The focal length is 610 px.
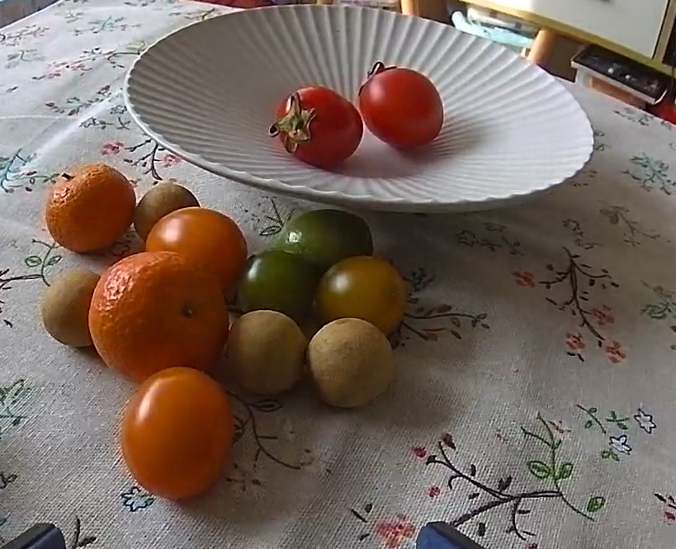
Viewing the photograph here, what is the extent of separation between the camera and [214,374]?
7.31 inches

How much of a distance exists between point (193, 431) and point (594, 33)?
111.1cm

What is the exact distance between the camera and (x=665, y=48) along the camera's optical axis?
948 millimetres

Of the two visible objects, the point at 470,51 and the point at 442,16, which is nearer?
the point at 470,51

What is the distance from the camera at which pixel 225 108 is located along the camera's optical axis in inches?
10.93

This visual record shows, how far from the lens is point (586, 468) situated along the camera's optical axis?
0.172 metres

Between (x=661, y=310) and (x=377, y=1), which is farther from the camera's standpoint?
(x=377, y=1)

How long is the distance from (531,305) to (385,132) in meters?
0.106

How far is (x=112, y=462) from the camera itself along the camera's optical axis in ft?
0.533

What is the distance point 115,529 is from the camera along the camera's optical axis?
0.476ft

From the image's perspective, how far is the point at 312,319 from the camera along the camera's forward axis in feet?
0.652

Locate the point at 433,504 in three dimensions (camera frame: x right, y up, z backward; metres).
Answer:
(0.028, -0.062, -0.160)

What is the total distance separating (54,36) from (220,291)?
1.133 feet

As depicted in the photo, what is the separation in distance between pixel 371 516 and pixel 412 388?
45 millimetres

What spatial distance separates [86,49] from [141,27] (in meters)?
0.052

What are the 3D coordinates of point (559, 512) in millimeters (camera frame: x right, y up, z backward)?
(66, -65, -161)

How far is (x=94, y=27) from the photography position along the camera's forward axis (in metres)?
0.421

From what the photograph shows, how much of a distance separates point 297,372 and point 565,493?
8.8 cm

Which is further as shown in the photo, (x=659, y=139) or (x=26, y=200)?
(x=659, y=139)

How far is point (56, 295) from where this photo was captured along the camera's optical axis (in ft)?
0.598

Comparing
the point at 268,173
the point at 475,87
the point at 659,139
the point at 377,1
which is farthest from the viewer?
the point at 377,1

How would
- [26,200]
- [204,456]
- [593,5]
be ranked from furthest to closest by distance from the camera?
1. [593,5]
2. [26,200]
3. [204,456]

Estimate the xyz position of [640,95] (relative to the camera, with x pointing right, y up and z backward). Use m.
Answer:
(0.569, 0.353, -1.022)
